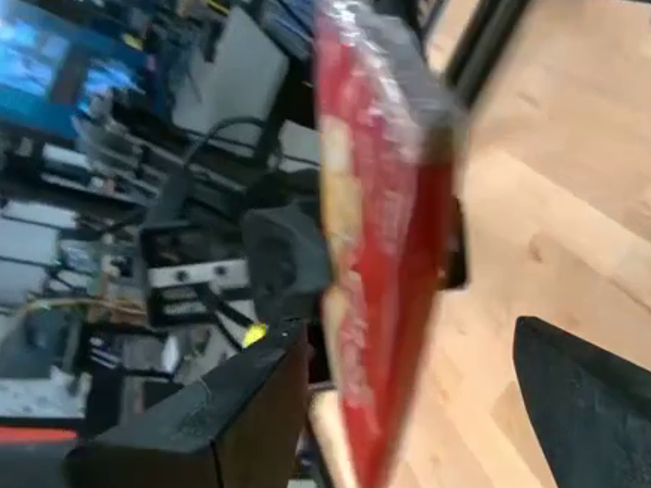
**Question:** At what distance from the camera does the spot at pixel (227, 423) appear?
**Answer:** 6.2 centimetres

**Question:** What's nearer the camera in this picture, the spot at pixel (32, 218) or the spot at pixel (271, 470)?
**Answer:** the spot at pixel (271, 470)

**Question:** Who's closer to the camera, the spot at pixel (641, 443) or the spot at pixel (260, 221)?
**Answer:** the spot at pixel (641, 443)

